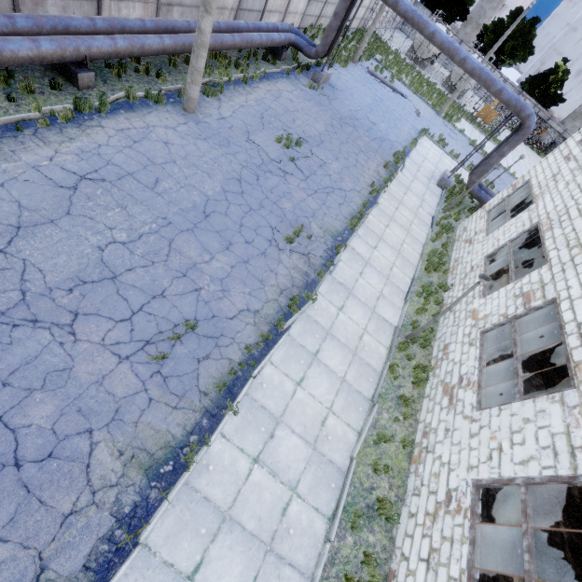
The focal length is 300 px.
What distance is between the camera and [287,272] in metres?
9.31

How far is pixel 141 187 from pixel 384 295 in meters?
8.62

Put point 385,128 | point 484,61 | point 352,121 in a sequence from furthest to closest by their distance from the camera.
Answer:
point 484,61
point 385,128
point 352,121

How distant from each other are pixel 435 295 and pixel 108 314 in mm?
11551

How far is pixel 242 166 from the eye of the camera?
437 inches

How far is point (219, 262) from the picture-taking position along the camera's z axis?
835 centimetres

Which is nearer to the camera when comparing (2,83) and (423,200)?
(2,83)

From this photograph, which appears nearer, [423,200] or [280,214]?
[280,214]

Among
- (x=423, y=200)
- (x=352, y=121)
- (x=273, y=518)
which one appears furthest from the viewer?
(x=352, y=121)

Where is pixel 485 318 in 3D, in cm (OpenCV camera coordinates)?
(603, 86, 927)

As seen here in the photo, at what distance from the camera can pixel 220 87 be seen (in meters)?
13.2

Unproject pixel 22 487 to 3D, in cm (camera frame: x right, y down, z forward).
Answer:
(-409, 300, 451)

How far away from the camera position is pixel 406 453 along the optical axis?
25.6 feet

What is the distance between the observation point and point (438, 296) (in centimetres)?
1247

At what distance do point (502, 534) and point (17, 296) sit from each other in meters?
12.2

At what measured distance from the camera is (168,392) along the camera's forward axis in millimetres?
6076

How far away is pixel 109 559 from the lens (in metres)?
4.52

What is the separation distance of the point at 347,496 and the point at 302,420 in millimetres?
1847

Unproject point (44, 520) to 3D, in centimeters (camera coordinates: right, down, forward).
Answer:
(-369, 344, 441)

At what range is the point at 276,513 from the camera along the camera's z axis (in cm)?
580

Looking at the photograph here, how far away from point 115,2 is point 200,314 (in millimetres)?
13184

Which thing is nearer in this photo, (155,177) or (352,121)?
(155,177)

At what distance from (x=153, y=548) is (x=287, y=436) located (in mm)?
3003
